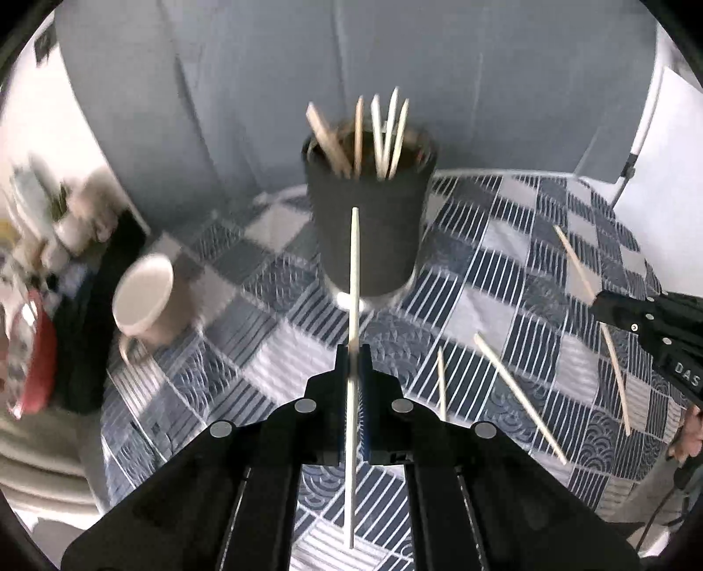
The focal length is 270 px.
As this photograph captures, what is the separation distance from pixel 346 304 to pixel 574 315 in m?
0.307

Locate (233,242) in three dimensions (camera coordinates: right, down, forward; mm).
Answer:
(-170, -65, 366)

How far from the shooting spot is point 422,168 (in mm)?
175

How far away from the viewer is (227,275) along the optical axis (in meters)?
0.332

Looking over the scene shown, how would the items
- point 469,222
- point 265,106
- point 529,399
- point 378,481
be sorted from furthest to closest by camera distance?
point 469,222 > point 265,106 > point 529,399 > point 378,481

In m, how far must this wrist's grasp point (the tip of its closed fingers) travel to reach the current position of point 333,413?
0.053

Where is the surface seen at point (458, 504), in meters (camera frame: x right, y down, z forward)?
(0.024, 0.047, 0.041)

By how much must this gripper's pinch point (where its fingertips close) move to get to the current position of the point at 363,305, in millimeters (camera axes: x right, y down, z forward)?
(15, -15, 164)

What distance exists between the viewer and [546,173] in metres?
0.437

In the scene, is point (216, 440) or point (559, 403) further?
point (559, 403)

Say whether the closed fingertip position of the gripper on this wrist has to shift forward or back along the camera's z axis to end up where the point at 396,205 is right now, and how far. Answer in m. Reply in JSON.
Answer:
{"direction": "forward", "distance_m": 0.058}

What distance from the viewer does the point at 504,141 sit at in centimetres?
37.2

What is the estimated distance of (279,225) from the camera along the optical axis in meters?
0.378

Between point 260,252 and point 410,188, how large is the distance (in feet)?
0.778

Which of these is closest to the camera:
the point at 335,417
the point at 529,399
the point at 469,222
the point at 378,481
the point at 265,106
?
the point at 335,417

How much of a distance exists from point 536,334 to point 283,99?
427 mm

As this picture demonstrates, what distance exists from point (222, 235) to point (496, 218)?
421 mm

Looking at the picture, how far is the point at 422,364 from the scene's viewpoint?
0.257 meters

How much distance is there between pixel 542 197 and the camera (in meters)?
0.401

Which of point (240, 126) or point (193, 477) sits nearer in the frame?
point (193, 477)

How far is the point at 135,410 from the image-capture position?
226 millimetres

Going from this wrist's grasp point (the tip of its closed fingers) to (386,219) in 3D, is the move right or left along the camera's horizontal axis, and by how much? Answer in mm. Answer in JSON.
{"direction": "right", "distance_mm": 27}

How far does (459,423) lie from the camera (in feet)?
0.722

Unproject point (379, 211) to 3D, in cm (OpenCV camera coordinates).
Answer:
(2.1, -5.4, 19.0)

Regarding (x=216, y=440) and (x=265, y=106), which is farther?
(x=265, y=106)

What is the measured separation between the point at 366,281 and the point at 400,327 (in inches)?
2.50

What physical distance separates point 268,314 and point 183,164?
267 millimetres
